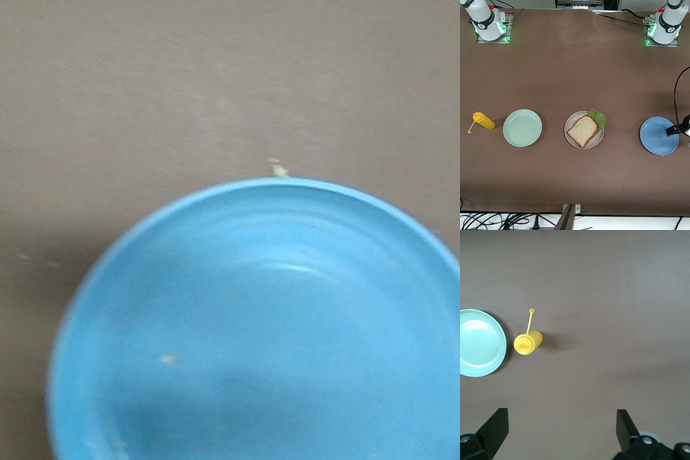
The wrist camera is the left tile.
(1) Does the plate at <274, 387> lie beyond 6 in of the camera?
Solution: yes
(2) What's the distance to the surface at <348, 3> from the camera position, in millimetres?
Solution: 287 mm
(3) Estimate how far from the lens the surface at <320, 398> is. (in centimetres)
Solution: 29.3 cm
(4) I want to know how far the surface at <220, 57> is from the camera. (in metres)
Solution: 0.286 m
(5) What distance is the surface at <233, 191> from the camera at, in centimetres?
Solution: 26.5 cm
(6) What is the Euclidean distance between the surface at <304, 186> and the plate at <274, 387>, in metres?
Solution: 0.097 m
